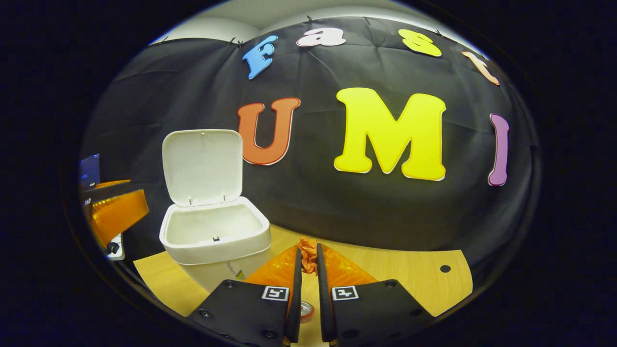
For this image, determine the depth of the crumpled paper located at 307,255. In centimetres, please. Tell me briefly.
Answer:
About 12.1 cm from the camera.
How far would I have to move to get from the desktop located at 400,274 to the crumpled paper located at 307,255 in a straight line? In centimetres, please. Tell me briefly.
Answer:
Estimated: 50.8 cm.
What is the distance between the camera and the desktop located at 400,274? In centimetres, please. Tell me briefly.
Answer:
Looks like 36.5 cm.
Is pixel 250,78 at a shallower depth than pixel 376,267? Yes or no?
Answer:
No.
